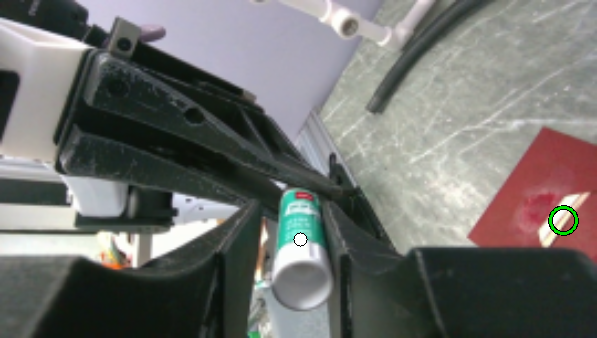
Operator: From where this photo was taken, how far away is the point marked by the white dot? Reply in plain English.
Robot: In camera coordinates, the point marked by the white dot has a depth of 11.6cm.
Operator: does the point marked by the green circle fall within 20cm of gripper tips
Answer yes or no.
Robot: no
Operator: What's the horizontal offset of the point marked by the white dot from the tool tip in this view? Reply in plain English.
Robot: The lateral move that lines the hand up with the point marked by the white dot is 0.5cm to the right.
